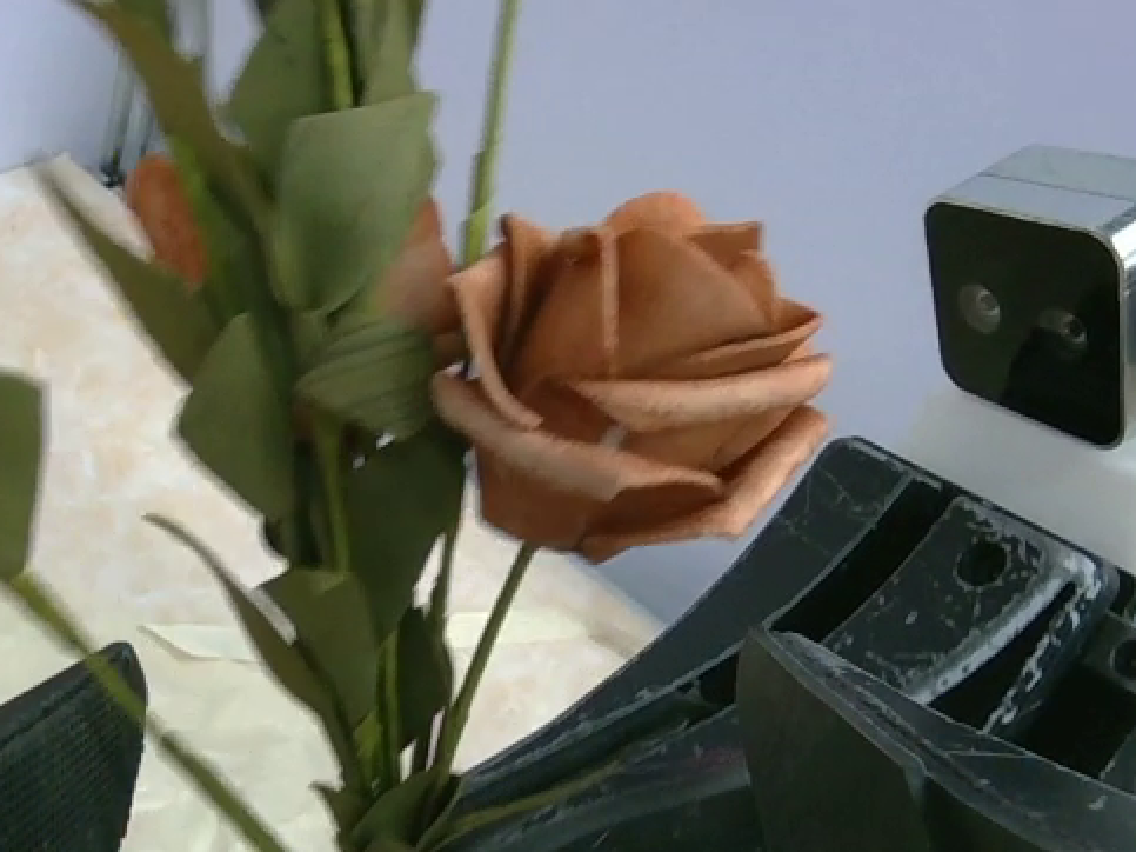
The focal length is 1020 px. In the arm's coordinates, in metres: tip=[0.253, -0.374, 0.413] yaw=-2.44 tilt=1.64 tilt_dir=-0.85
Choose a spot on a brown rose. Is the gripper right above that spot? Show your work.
Brown rose: at (629, 351)
Where the gripper would land: (454, 659)
Gap right in the picture: about -0.004 m
Gap up in the picture: about -0.002 m
Picture right, in the arm's axes = (cos(yaw), sin(yaw)) = (cos(-2.44), sin(-2.44)) = (-0.764, -0.645)
Picture up, in the arm's axes = (-sin(yaw), cos(yaw)) = (0.645, -0.764)
Move = gap right * picture right + gap up * picture up = -0.004 * (-0.764, -0.645) + (-0.002) * (0.645, -0.764) = (0.002, 0.004) m
New position = tip + move = (0.253, -0.374) + (0.002, 0.004) = (0.255, -0.370) m
Distance to move = sqrt(0.002^2 + 0.004^2) = 0.004 m
Lined up (within 0.02 m)? 0.004 < 0.02, so yes
